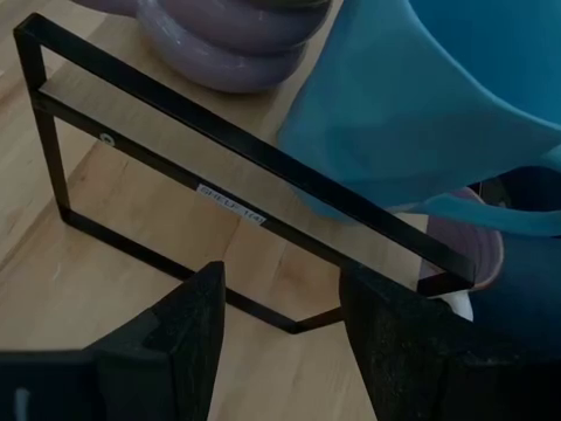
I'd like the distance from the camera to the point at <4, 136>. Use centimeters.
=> 27.9 centimeters
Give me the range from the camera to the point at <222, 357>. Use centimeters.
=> 28.9 centimeters
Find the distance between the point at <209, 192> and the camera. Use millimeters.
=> 168 millimeters
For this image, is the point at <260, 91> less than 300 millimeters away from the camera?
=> yes
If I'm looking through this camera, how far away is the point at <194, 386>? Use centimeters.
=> 7.1 centimeters
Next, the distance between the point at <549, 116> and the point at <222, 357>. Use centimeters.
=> 25.2 centimeters
